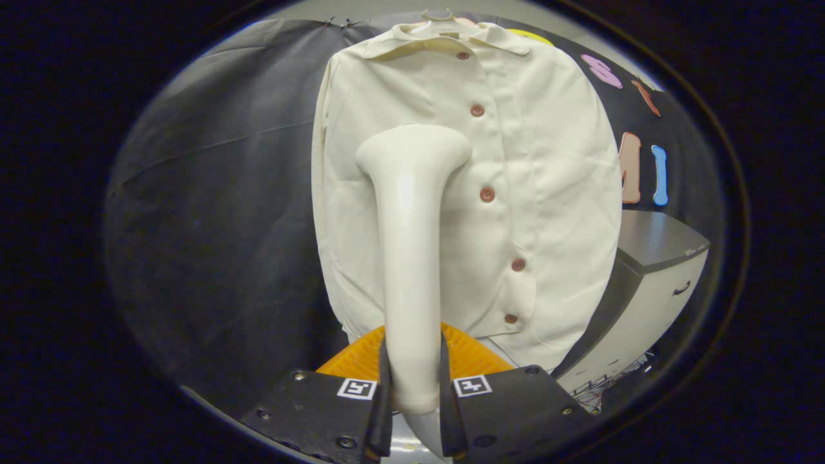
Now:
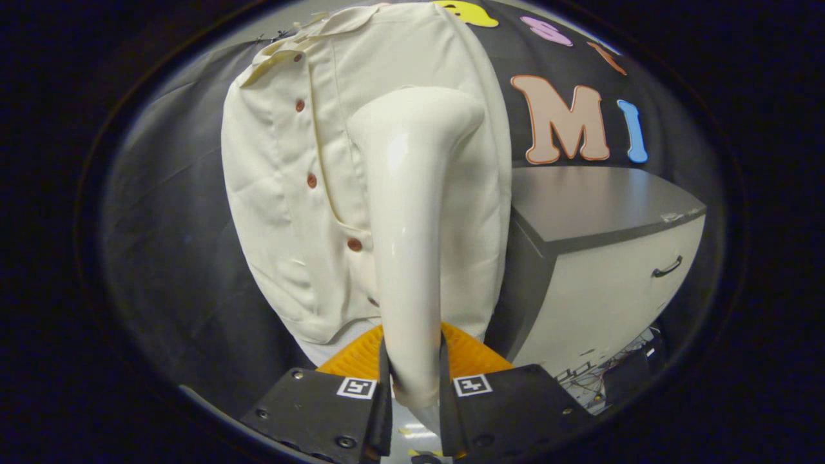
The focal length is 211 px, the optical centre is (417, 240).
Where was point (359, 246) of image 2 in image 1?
[524, 268]
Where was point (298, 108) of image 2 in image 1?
[475, 112]
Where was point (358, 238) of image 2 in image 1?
[525, 260]
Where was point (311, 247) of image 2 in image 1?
[464, 265]
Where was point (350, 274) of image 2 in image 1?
[502, 295]
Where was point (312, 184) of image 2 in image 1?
[490, 199]
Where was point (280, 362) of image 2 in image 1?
hidden
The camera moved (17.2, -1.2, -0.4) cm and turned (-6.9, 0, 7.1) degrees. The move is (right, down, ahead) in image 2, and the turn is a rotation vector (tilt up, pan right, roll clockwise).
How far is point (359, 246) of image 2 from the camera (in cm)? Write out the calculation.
Same point in image 1: (524, 268)
Lens distortion: too large to triangulate
Depth by eye ≈ 20.7 cm
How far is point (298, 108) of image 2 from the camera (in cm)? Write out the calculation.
Same point in image 1: (475, 112)
Lens distortion: too large to triangulate
Depth by eye ≈ 16.0 cm
